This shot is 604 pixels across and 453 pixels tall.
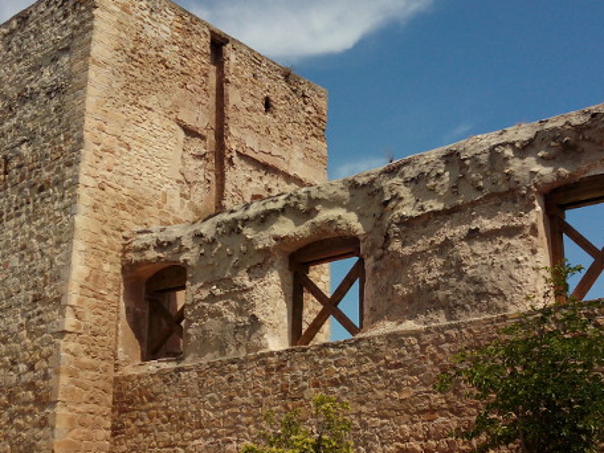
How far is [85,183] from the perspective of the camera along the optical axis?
1265cm

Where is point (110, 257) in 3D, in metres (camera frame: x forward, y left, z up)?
(12.74, 2.82, -0.47)

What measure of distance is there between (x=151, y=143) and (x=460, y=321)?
6754 millimetres

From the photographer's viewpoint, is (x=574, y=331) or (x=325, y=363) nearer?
(x=574, y=331)

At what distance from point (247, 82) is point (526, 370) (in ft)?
32.0

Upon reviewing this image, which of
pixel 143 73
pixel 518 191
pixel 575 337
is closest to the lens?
pixel 575 337

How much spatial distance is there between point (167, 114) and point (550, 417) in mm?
9193

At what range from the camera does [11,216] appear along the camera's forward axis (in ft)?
44.7

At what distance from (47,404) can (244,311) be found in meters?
3.03

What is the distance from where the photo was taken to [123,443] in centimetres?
1188

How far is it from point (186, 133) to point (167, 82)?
862 millimetres

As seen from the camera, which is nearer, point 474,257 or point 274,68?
point 474,257

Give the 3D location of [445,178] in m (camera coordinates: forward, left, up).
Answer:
(9.73, -1.66, 0.56)

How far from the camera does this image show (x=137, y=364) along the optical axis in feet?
40.8

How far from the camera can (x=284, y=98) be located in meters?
16.3

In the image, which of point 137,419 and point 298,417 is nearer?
point 298,417

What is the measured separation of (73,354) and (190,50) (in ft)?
19.0

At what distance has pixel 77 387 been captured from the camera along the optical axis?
11.8m

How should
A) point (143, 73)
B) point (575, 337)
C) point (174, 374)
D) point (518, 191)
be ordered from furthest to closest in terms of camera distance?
point (143, 73) → point (174, 374) → point (518, 191) → point (575, 337)

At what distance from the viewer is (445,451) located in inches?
339

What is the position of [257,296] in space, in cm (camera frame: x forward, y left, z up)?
(1126, 59, -93)

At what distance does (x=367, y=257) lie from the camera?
1040cm

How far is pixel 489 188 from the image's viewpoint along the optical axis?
9275 mm
